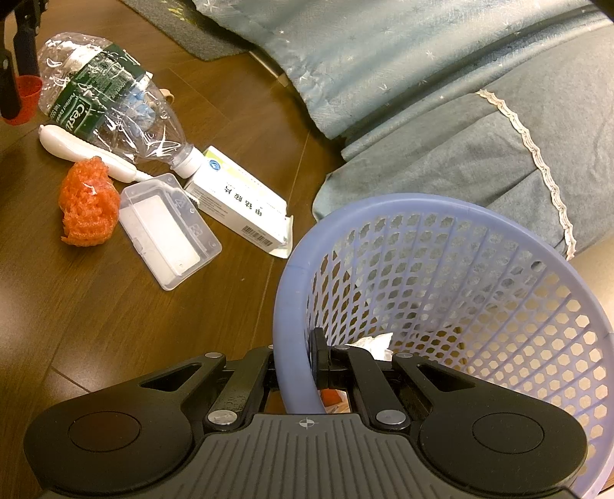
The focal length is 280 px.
> Does point (376, 63) appear closer to the camera than point (175, 225) in this picture?
no
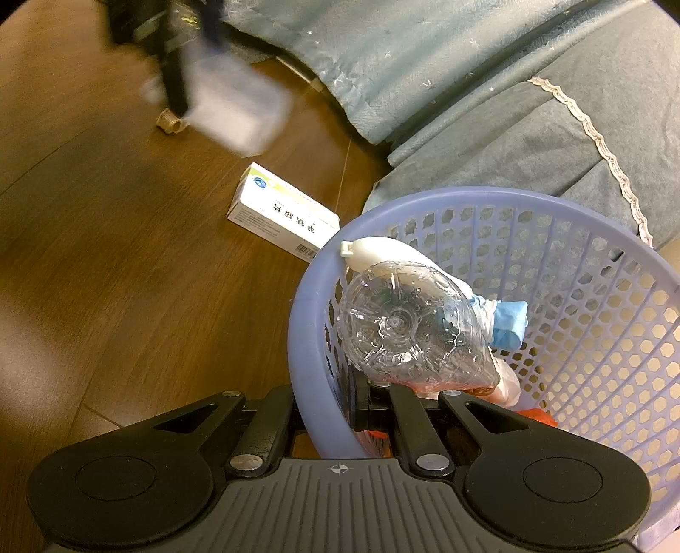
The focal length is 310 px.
> Does point (167, 463) appear closer to the camera than point (215, 209) in this picture?
yes
